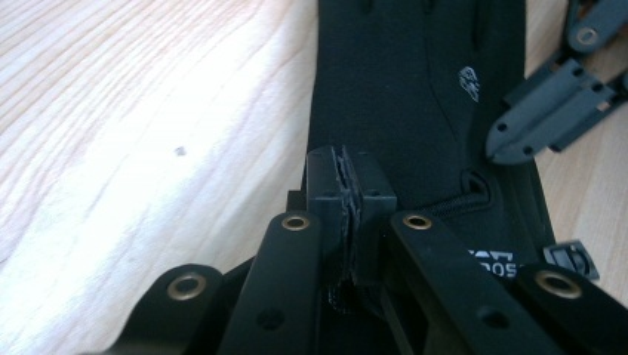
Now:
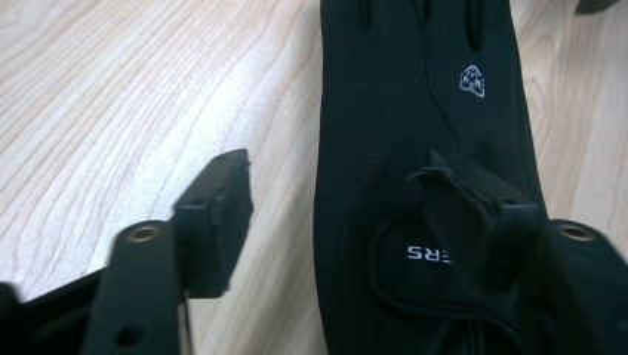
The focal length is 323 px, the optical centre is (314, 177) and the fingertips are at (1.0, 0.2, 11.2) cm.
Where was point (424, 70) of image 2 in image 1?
[425, 64]
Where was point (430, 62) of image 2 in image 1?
[432, 57]
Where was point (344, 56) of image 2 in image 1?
[339, 47]
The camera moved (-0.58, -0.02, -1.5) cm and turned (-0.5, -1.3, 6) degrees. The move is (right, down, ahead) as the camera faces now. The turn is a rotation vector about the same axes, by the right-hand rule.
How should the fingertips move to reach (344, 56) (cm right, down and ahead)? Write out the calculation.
In image 1: (339, 47)
Lens distortion: small
Corrected for the turn = (339, 47) rotated by (0.5, 1.3, -6) degrees = (333, 41)
Disparity in y = 41 - 56 = -15 px
Pixels from centre = 41 - 177 = -136 px
Depth = (focal length × move down - pixels from centre × move ahead) / disparity = (323 × (-0.02) - (-136) × (-1.5)) / (-15) = (-6.46 - 204) / (-15) = -210.46 / (-15) = 14.0 cm
Right of the camera = (x - centre x) × depth / focal length = (344 - 314) × 14.0 / 323 = 1.3 cm
Down from the camera = (y - centre y) × depth / focal length = (56 - 177) × 14.0 / 323 = -5.2 cm
Offset = (right, down, depth) - fingertips = (1.3, -5.2, 14.0) - (1.0, 0.2, 11.2) = (0.3, -5.4, 2.8) cm
If I closed now, would that point be between the fingertips? no
